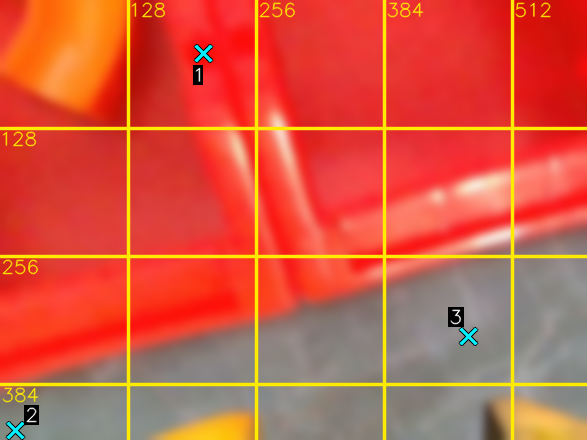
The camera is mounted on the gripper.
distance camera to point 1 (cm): 14.8
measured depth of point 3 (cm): 20.8
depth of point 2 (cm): 21.6
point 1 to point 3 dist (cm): 12.3
